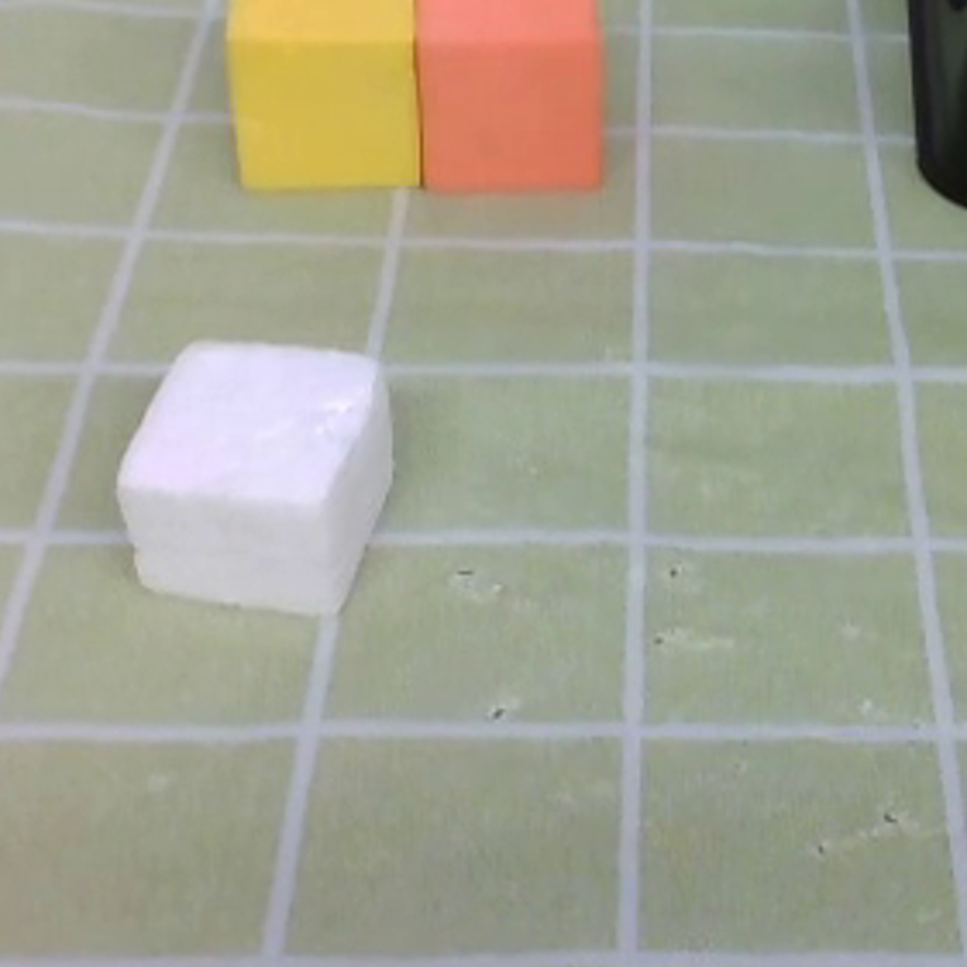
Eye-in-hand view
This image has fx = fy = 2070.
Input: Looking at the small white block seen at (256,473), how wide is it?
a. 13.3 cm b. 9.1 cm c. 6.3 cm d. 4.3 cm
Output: d
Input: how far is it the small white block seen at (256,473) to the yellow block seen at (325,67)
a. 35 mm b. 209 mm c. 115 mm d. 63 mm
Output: c
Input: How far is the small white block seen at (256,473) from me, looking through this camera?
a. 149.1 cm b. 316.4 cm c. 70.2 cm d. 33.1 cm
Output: d
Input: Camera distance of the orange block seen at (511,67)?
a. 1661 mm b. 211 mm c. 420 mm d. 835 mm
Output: c
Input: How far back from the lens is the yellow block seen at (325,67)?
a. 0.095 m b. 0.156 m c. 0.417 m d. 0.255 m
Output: c
